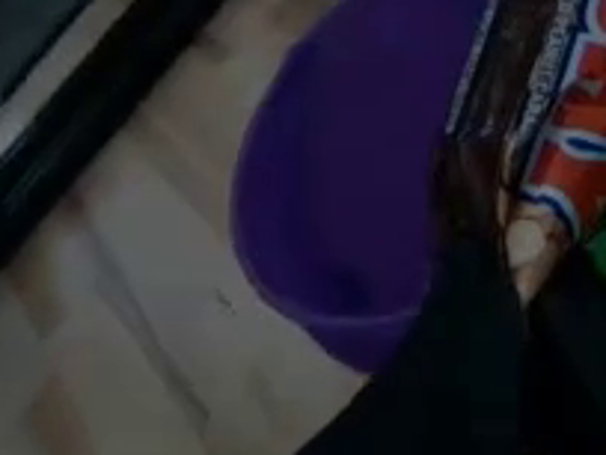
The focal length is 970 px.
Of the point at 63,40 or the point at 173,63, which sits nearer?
the point at 173,63

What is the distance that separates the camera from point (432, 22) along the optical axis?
328 mm

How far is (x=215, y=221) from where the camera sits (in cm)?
52.8

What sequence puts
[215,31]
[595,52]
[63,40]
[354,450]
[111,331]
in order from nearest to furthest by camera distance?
[354,450], [595,52], [111,331], [215,31], [63,40]

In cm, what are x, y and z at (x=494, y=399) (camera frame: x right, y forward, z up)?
(1.4, 6.9, -1.2)

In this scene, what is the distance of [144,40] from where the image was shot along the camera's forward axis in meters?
0.665

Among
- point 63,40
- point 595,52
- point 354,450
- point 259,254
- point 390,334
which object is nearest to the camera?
point 354,450

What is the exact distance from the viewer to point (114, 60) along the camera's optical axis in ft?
2.221

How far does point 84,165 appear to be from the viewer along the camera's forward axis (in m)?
0.658

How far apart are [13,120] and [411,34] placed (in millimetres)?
503

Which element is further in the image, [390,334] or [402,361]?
[390,334]

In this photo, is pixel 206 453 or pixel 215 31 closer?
pixel 206 453

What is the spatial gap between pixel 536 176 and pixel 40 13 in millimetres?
3378

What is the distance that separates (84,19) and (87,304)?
303 millimetres

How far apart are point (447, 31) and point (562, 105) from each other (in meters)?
0.239

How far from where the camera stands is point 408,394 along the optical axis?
2.79 inches

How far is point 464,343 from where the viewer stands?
79mm

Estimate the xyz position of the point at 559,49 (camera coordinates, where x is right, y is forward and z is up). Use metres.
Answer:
(0.027, 0.098, 0.018)

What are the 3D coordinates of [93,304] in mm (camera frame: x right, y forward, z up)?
(-114, 565, -41)

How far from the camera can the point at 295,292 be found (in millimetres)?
294

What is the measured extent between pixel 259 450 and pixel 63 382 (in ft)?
0.534

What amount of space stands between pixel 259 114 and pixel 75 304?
0.280 meters

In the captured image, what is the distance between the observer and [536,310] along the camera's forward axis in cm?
8.8
